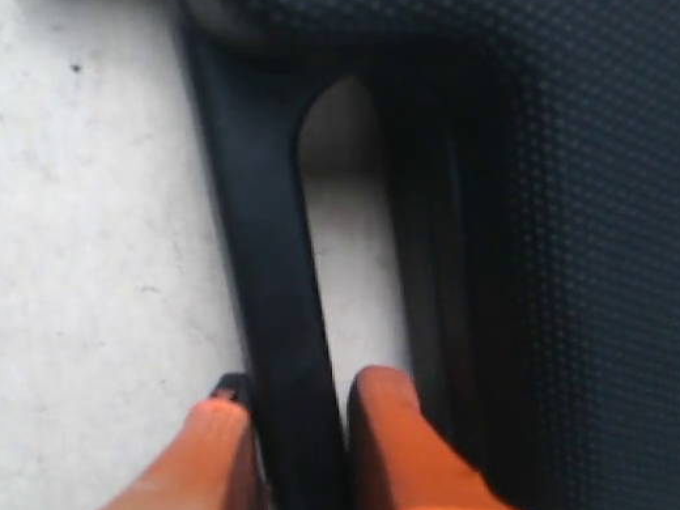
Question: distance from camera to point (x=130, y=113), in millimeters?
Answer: ~116mm

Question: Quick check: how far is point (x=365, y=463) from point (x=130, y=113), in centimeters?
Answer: ~7.3cm

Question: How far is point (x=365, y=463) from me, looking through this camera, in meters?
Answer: ~0.094m

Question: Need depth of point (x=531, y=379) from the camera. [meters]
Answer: ~0.106m

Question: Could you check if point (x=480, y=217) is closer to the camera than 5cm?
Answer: no

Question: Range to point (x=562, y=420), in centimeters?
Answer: ~10.7cm

